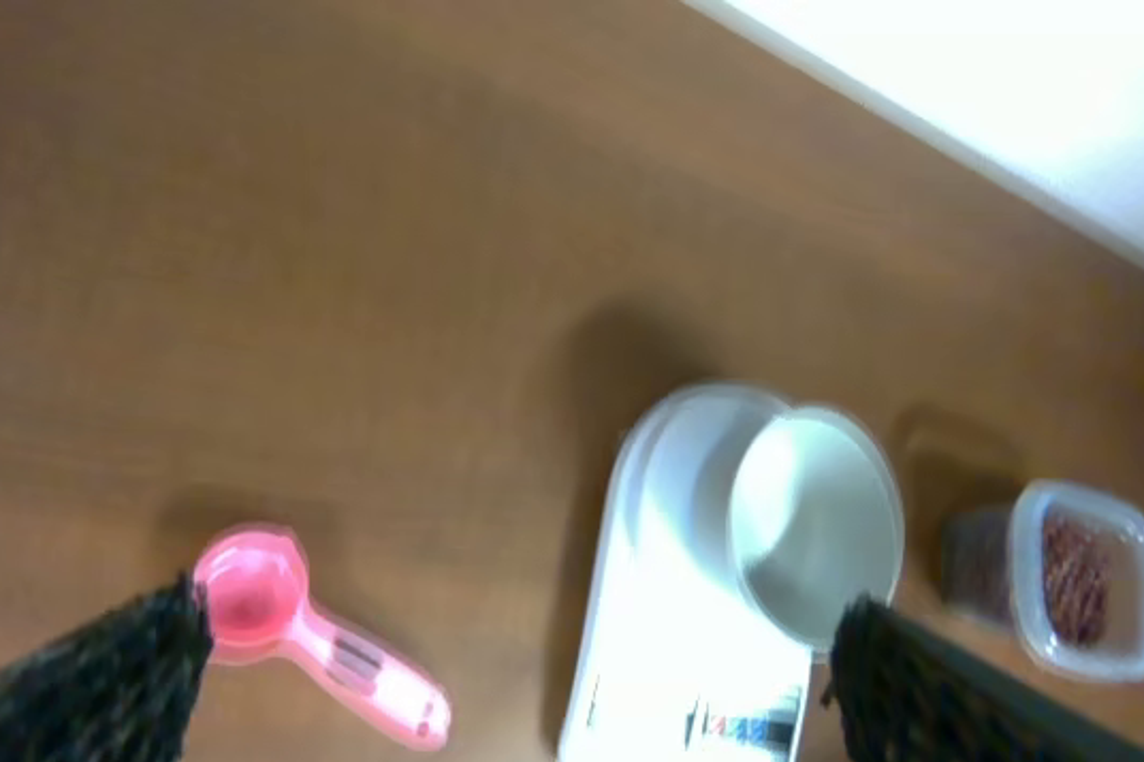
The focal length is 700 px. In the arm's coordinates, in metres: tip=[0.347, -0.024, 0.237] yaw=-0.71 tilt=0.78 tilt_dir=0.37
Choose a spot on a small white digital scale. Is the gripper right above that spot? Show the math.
Small white digital scale: pixel (690, 675)
Spot straight below the gripper: (301, 563)
Error right in the image ≈ 0.206 m
Error up in the image ≈ -0.060 m
Image right, in the arm's axes = (cos(yaw), sin(yaw)) = (cos(-0.71), sin(-0.71)) = (0.758, -0.652)
Image up, in the arm's axes = (-sin(yaw), cos(yaw)) = (0.652, 0.758)
Move = error right × image right + error up × image up = 0.206 × (0.758, -0.652) + (-0.060) × (0.652, 0.758) = (0.117, -0.180) m
Target = tip + move = (0.347, -0.024) + (0.117, -0.180) = (0.464, -0.204) m
Distance to move = √(0.117² + (-0.180)²) = 0.215 m
Lined up (within 0.02 m)? 0.215 ≥ 0.02, so no
